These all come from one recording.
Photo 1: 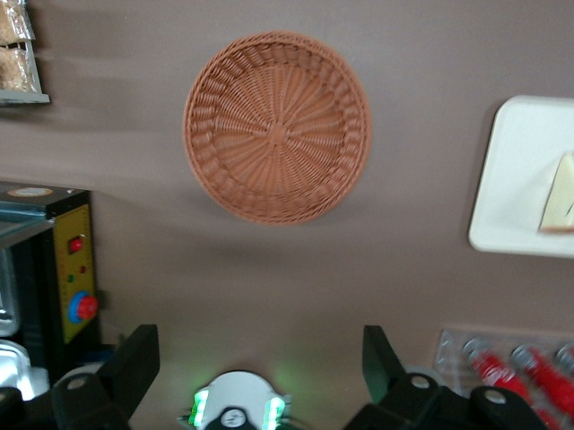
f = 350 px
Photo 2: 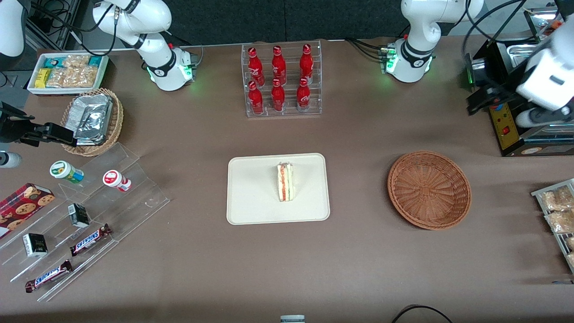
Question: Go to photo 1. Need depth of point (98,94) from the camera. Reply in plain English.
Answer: Depth: 588 mm.

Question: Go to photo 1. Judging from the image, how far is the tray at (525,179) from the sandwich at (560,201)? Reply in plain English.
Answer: Around 79 mm.

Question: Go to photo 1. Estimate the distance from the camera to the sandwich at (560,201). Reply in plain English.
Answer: 613 mm, roughly.

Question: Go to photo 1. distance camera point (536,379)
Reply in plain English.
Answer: 640 mm.

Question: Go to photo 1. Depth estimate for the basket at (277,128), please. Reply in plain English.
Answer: Close to 585 mm.

